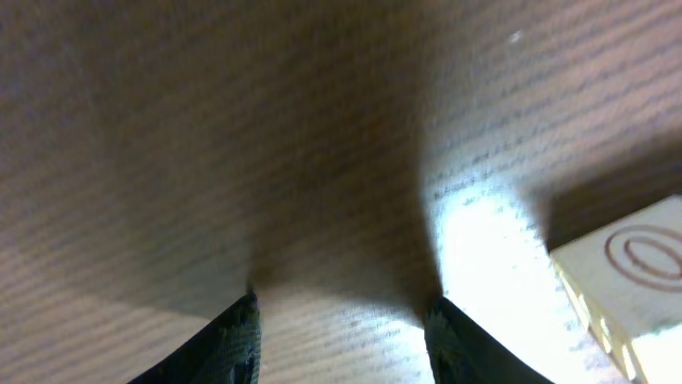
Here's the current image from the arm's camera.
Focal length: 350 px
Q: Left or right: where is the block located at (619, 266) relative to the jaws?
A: Right.
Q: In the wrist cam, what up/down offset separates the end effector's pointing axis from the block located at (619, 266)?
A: 24 millimeters up.
